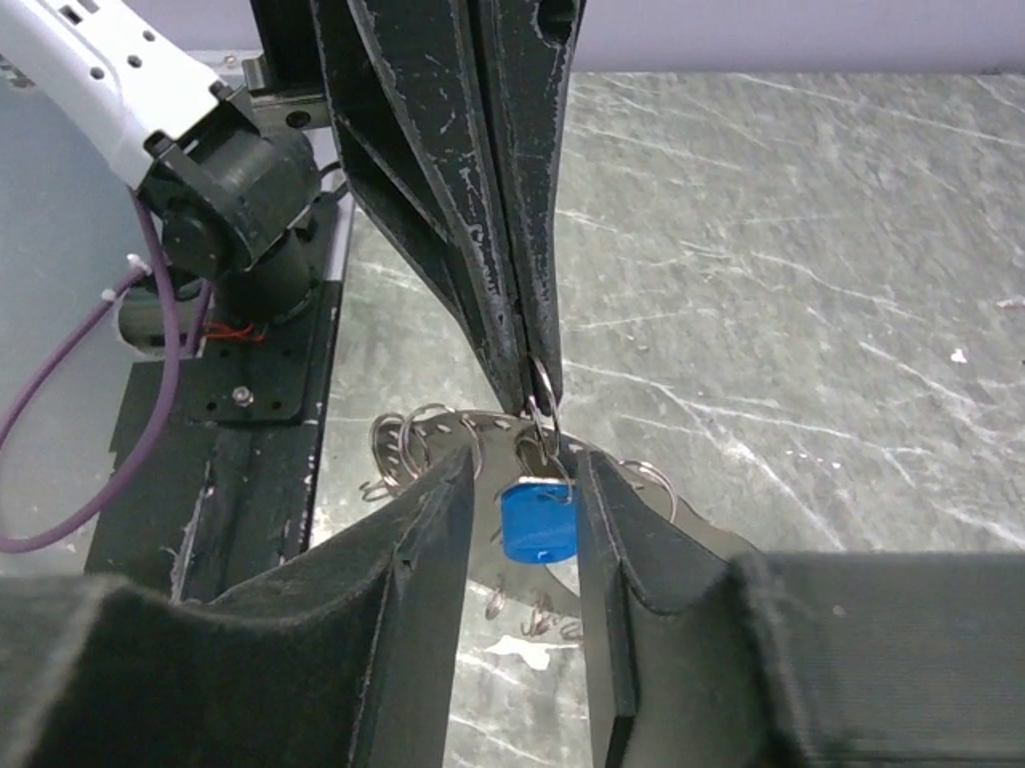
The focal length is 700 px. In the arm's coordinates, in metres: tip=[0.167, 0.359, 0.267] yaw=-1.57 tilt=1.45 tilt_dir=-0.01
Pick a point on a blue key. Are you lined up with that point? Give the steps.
Blue key: pixel (537, 503)
Where the gripper would land if lowered vertically: (525, 484)
Error right in the picture ≈ 0.003 m
Error up in the picture ≈ -0.004 m
Picture right, in the arm's axes = (cos(yaw), sin(yaw)) = (cos(-1.57), sin(-1.57)) = (0.001, -1.000)
Picture up, in the arm's axes = (-sin(yaw), cos(yaw)) = (1.000, 0.001)
Move = error right · picture right + error up · picture up = 0.003 · (0.001, -1.000) + (-0.004) · (1.000, 0.001) = (-0.004, -0.003) m
Goal = tip + move = (0.167, 0.359) + (-0.004, -0.003) = (0.163, 0.356) m
Distance to move = √((-0.004)² + (-0.003)²) = 0.005 m
Lined up (within 0.02 m)? 0.005 < 0.02, so yes
